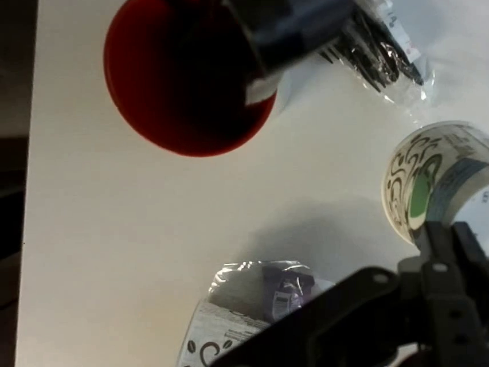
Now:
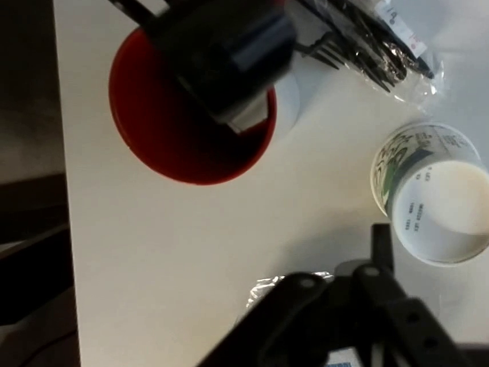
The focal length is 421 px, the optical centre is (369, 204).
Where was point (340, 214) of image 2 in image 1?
[316, 207]
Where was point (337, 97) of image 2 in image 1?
[328, 91]
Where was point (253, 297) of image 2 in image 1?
[217, 281]
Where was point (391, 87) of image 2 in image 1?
[382, 87]
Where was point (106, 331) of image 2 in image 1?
[51, 306]
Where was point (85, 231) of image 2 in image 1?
[42, 196]
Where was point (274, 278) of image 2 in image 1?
[242, 263]
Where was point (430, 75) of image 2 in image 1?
[421, 82]
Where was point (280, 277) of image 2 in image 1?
[249, 263]
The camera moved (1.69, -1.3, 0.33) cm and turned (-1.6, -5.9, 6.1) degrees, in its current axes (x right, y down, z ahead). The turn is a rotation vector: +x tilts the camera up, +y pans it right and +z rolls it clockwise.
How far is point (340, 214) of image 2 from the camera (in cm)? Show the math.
In image 1: (316, 207)
Lens distortion: small
Without the rotation = (316, 207) rotated by (1.6, 5.9, -6.1) degrees = (360, 199)
Parallax in x = 360 - 340 = 20 px
Pixels from centre = 360 - 369 = -9 px
Depth = (focal length * move right - pixels from centre * move ahead) / parallax = (421 * 1.69 - (-9) * 0.33) / 20 = (711.49 - (-2.97)) / 20 = 714.46 / 20 = 35.7 cm
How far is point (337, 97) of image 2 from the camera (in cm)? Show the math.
In image 1: (328, 91)
Lens distortion: small
Without the rotation = (328, 91) rotated by (1.6, 5.9, -6.1) degrees = (359, 82)
Parallax in x = 359 - 337 = 22 px
Pixels from centre = 359 - 369 = -10 px
Depth = (focal length * move right - pixels from centre * move ahead) / parallax = (421 * 1.69 - (-10) * 0.33) / 22 = (711.49 - (-3.3)) / 22 = 714.79 / 22 = 32.5 cm
